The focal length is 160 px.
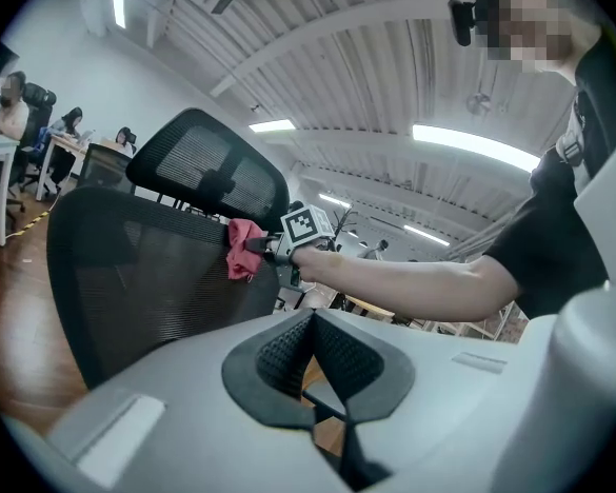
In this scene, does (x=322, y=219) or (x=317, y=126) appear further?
(x=317, y=126)

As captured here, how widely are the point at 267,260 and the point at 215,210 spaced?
0.530 feet

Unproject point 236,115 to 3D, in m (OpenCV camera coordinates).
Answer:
(-1.558, -2.802, 2.623)

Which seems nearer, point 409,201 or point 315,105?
point 315,105

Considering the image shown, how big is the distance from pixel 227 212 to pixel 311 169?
4.439 meters

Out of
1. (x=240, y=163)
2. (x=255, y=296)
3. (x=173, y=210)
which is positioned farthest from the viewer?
(x=255, y=296)

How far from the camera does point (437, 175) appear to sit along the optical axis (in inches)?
78.49

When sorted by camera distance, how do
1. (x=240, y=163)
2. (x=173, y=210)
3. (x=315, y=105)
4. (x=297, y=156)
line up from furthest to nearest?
(x=297, y=156)
(x=315, y=105)
(x=240, y=163)
(x=173, y=210)

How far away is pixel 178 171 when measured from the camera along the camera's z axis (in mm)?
208

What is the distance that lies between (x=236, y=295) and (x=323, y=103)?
270.5 centimetres

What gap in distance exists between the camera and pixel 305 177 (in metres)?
4.328

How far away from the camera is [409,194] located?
2868 millimetres

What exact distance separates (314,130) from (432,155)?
6.870ft

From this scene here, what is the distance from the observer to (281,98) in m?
2.035

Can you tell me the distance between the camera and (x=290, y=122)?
1878 mm

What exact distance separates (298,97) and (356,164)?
1769 millimetres

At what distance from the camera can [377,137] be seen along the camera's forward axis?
1.939 meters

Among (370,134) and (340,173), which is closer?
(370,134)

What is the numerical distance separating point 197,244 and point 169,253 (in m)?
0.058

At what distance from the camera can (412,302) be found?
22.9cm

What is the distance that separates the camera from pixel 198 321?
0.946 ft

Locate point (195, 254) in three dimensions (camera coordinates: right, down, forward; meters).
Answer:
(-0.225, 0.018, 0.282)

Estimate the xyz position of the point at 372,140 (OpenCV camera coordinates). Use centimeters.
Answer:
(96.2, -157.1, 198.8)
